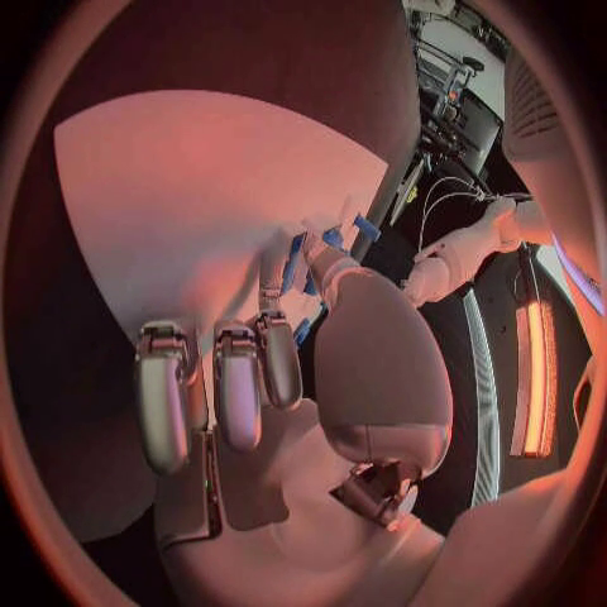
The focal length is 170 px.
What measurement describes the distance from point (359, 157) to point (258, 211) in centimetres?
14.0

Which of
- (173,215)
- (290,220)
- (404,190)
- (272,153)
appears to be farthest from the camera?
(404,190)

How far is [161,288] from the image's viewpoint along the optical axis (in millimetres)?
69

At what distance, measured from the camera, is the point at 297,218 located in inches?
5.34

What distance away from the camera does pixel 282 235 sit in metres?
0.126

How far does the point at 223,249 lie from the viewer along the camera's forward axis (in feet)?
0.303

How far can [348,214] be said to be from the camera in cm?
22.2

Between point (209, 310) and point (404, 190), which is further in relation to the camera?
point (404, 190)

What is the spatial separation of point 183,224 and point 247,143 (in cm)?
4.3

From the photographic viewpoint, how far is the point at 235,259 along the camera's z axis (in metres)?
0.106

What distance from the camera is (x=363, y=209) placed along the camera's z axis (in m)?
0.272

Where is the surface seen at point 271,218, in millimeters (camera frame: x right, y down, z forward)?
(-19, -47, 111)

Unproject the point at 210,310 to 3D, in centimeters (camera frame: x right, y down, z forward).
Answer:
(-6.2, 0.4, 11.0)

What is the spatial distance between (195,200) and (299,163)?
7.1cm

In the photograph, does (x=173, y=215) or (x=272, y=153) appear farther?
(x=272, y=153)

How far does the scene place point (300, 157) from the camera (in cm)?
9.8

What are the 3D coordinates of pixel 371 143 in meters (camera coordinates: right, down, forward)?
(0.087, -0.154, 0.159)

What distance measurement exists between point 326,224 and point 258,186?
0.269 ft

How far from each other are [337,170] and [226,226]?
11.3cm

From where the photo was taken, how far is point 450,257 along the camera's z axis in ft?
1.032

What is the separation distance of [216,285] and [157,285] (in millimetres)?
40

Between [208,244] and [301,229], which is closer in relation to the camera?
[208,244]

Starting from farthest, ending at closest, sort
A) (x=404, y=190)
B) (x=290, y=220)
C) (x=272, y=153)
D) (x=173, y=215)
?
(x=404, y=190), (x=290, y=220), (x=272, y=153), (x=173, y=215)
